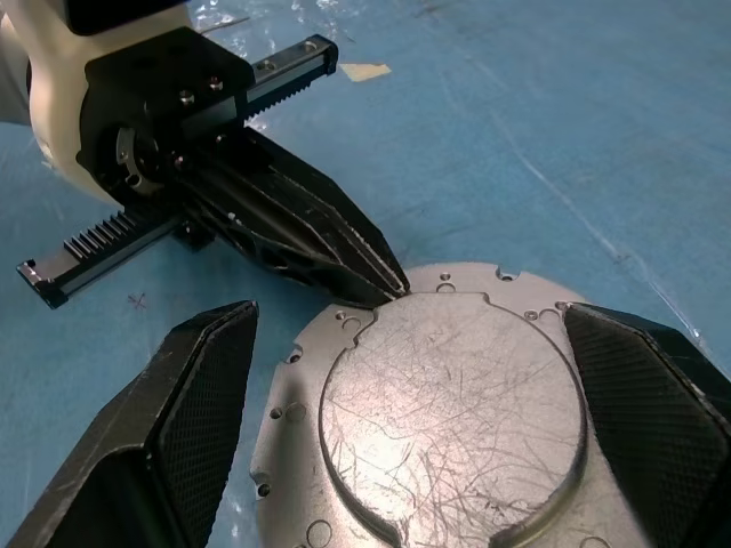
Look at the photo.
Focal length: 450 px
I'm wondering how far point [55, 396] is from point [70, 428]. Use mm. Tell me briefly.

From point [70, 428] to point [55, 396] it is 18 mm.

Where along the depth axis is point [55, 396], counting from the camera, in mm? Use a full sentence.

As far as I can tell, point [55, 396] is 172 mm from the camera.

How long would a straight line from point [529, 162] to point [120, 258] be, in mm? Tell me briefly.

The distance separating point [529, 162] and point [120, 258] is roughly 180 mm.

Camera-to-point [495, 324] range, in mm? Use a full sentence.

Relative to the camera, point [495, 324] sits at a depth of 105 mm.

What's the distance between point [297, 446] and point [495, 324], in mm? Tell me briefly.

distance from point [297, 446] to point [495, 324] is roughly 52 mm

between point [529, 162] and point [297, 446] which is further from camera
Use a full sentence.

Between point [529, 162] and point [297, 446], the greater distance from the camera belongs to point [529, 162].

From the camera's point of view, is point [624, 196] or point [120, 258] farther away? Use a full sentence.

Of point [120, 258] and point [624, 196], the camera is farther from point [624, 196].

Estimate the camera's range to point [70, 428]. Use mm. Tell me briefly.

From the lens, point [70, 428] is about 162 mm away.

